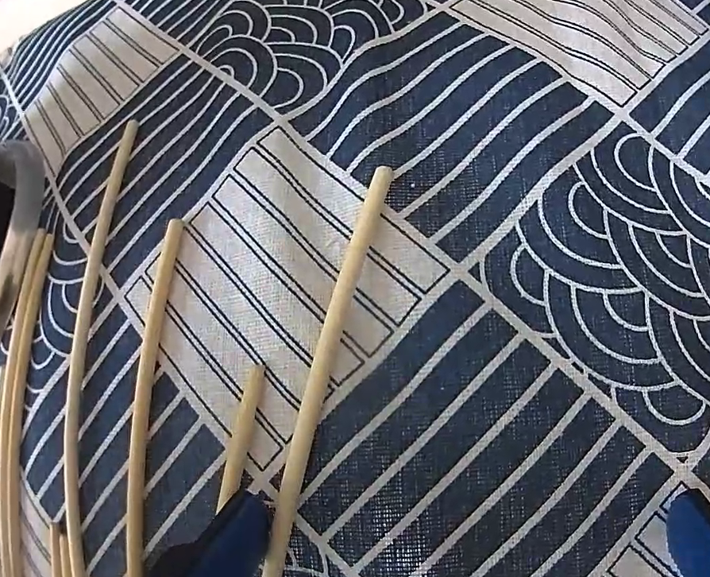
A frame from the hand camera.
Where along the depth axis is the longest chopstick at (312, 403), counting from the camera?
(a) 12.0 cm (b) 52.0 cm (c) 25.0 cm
a

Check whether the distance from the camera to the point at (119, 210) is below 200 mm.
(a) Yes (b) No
a

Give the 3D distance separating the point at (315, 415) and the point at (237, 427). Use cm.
2.2 cm

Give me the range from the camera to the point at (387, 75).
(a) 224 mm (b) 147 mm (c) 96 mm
b

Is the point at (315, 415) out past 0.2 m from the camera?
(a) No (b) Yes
a

